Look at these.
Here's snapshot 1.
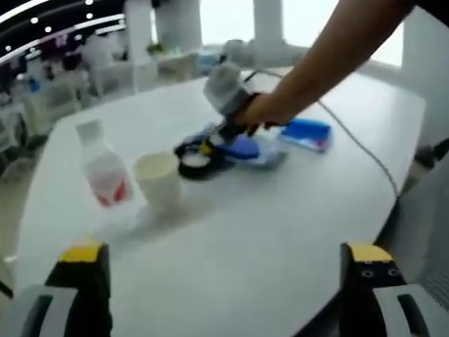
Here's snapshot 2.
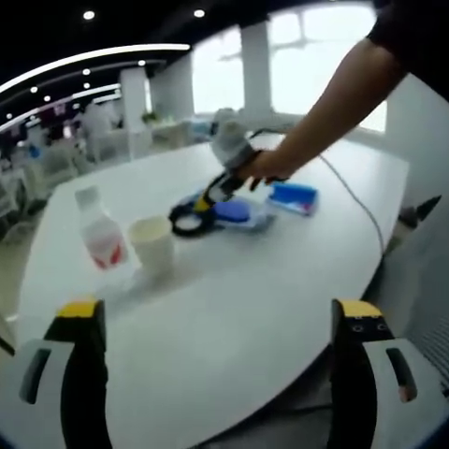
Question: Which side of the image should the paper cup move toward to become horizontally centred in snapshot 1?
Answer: Right.

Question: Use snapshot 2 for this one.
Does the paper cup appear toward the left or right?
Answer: Left.

